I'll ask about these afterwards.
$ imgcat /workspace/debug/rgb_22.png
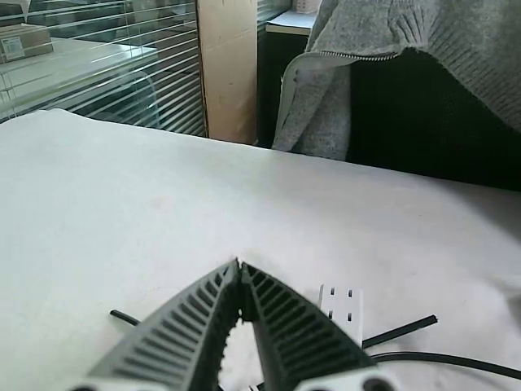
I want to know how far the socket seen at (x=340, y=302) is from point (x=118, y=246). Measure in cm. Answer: roughly 19.5 cm
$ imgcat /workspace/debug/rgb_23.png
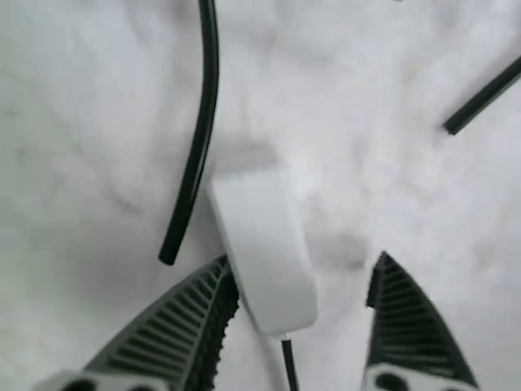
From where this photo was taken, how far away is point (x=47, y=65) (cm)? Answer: It's roughly 11.2 cm from the lens.
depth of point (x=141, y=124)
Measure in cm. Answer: Looks like 11.7 cm.
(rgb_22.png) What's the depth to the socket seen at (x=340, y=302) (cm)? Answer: It's roughly 26.0 cm from the lens.
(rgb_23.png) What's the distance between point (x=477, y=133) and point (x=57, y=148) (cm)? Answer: Around 13.4 cm.
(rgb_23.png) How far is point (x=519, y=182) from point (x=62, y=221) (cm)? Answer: Looks like 15.4 cm.
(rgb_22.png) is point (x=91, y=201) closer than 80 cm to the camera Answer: yes
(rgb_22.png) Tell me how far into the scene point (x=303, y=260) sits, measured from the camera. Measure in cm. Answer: Estimated at 31.7 cm.
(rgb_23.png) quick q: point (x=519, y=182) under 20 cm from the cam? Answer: yes
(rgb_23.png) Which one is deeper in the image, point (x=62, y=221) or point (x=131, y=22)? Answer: Point (x=62, y=221) is farther.
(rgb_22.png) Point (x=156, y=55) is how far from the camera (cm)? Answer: Point (x=156, y=55) sits about 92.1 cm away.
